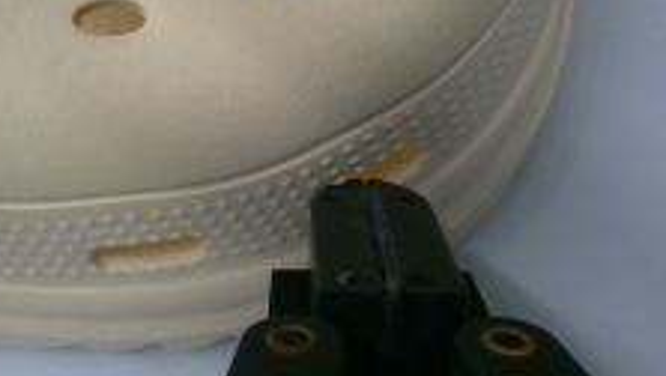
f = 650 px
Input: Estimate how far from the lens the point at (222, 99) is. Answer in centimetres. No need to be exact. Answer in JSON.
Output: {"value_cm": 8}
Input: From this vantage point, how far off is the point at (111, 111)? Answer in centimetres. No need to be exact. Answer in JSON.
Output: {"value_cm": 8}
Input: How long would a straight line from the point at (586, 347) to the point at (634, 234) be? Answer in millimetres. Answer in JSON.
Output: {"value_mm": 26}
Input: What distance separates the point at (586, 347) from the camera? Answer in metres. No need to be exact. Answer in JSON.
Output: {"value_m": 0.12}
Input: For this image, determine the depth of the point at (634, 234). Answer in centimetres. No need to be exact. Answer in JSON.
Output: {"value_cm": 13}
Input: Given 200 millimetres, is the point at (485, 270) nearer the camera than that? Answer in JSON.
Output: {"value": true}
